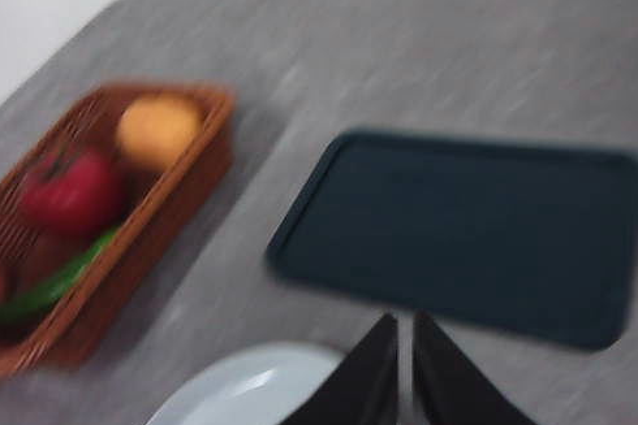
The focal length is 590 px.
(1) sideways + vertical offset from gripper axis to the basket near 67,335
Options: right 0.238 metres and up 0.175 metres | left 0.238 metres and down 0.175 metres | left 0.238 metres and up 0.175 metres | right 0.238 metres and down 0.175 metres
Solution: left 0.238 metres and down 0.175 metres
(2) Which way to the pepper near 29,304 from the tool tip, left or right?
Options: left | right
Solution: left
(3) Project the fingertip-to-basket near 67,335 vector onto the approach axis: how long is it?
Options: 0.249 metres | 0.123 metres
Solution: 0.249 metres
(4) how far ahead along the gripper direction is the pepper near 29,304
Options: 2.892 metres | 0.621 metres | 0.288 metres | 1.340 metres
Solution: 0.288 metres
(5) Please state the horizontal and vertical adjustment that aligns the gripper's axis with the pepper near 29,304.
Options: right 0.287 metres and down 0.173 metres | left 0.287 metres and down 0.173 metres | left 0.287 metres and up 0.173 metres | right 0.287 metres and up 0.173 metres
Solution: left 0.287 metres and down 0.173 metres
